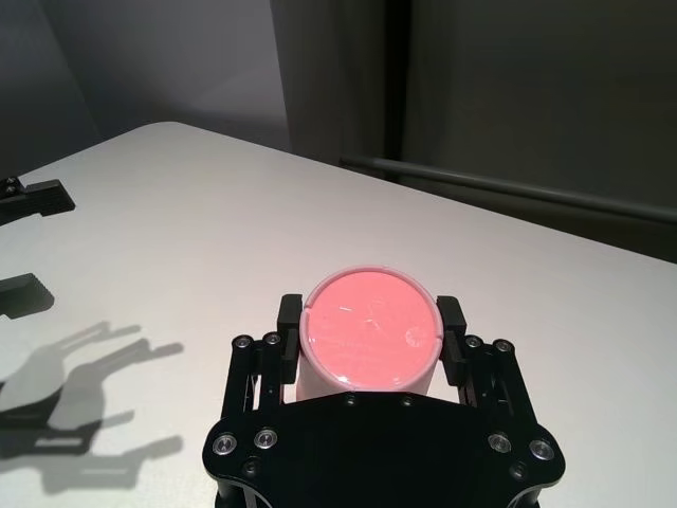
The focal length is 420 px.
Find the distance between pixel (x=574, y=324) and pixel (x=116, y=92). (in centimetres)
=> 84.5 centimeters
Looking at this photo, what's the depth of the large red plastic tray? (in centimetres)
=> Not found
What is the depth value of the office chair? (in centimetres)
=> Office chair not visible
how far is the cup seen at (x=369, y=340) from pixel (x=176, y=431) in real life
(in centimetres)
=> 19.3 centimeters
